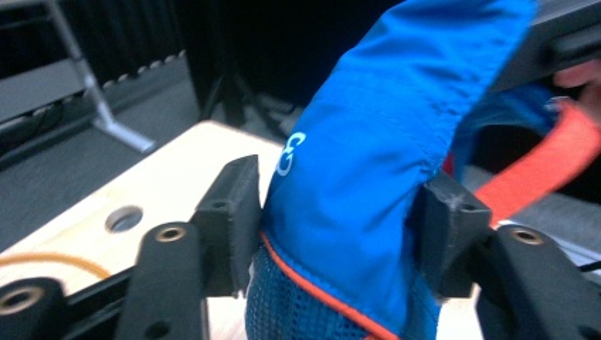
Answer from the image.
How far away from the viewer does the spot at (x=155, y=54) sit (metres)? Round it. Digits only.
2.2

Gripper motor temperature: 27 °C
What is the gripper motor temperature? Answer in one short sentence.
The gripper motor temperature is 27 °C.

Give me the range from the camera to the spot at (x=277, y=242). (in metres) Round it. Digits only.
0.1

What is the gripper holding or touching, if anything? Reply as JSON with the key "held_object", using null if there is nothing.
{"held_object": "blue fabric item with orange trim and a mesh section"}

which one is more distant the spot at (x=369, y=142) or the spot at (x=109, y=176)
spot at (x=109, y=176)

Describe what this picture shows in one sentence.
A black two-fingered gripper holds a blue fabric item with orange trim above a pale tabletop, with a dark grey floor and a red-orange strap in the background.

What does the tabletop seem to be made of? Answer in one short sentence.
The tabletop seems to be made of pale wood or a wood-look board.

Range to the spot at (x=58, y=71) (metres)? Round it. Digits only.
1.4

